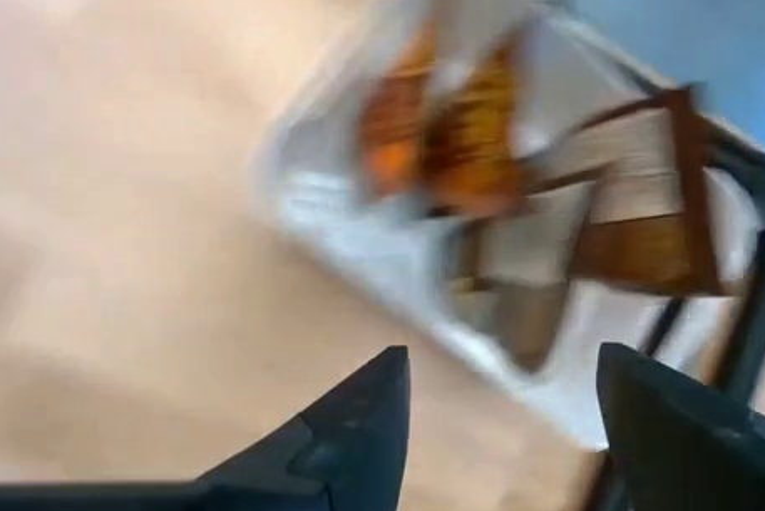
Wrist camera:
TCP approach offset of the brown packet at pixel (643, 252) (centimetres) ... 10.0
L/R offset from the jaws to the brown packet at pixel (643, 252) (centimetres) ... 6.5 to the right
